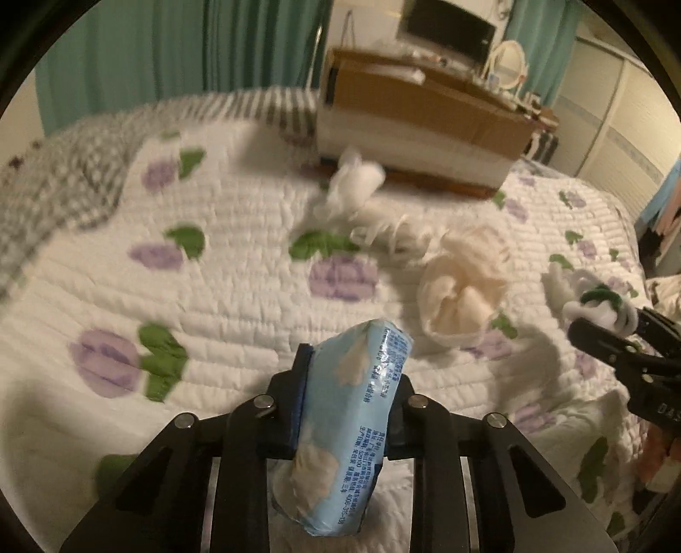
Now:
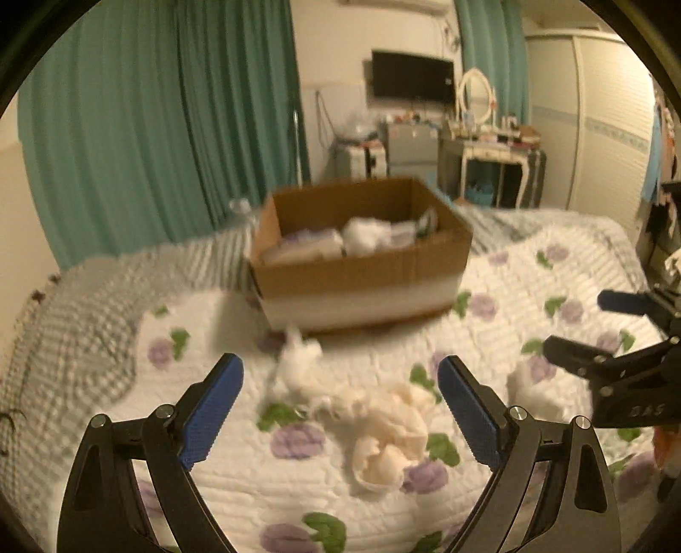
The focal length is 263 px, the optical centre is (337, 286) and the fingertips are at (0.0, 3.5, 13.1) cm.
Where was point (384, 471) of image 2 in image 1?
[466, 316]
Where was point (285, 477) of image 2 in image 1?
[330, 322]
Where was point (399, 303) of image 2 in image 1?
[458, 165]
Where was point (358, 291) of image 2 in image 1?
[429, 131]
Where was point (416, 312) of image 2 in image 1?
[469, 181]
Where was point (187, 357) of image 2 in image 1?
[199, 175]
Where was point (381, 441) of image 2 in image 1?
[459, 283]
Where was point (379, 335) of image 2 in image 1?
[429, 193]
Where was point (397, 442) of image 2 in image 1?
[475, 286]
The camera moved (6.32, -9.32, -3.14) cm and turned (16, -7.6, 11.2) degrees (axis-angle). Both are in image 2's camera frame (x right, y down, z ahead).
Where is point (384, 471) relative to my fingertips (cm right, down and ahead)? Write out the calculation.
Match in image 1: (466, 316)
Lens distortion: noticeable, but triangulation still works here
Without the rotation = (466, 316) rotated by (-16, 7.6, -11.2) degrees = (535, 366)
Disparity in x = 535 - 384 = 151 px
Pixels from centre = 535 - 337 = 198 px
Depth = (focal length · move right - pixels from centre · move ahead) / disparity = (263 · 6.32 - 198 · (-3.14)) / 151 = (1662.16 - (-621.72)) / 151 = 2283.88 / 151 = 15.1 cm
Right of the camera ≈ 3.4 cm
Down from the camera ≈ 13.1 cm
Offset = (right, down, depth) - fingertips = (3.4, 13.1, 15.1) - (0.0, 3.5, 13.1) = (3.4, 9.6, 2.0) cm
Between the fingers? no
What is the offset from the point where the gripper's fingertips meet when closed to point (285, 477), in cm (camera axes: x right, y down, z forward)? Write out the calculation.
Match in image 1: (330, 322)
Lens distortion: too large to triangulate
Depth ≈ 16.6 cm
Right of the camera ≈ -4.1 cm
Down from the camera ≈ 15.3 cm
Offset = (right, down, depth) - fingertips = (-4.1, 15.3, 16.6) - (0.0, 3.5, 13.1) = (-4.1, 11.8, 3.5) cm
Between the fingers? no
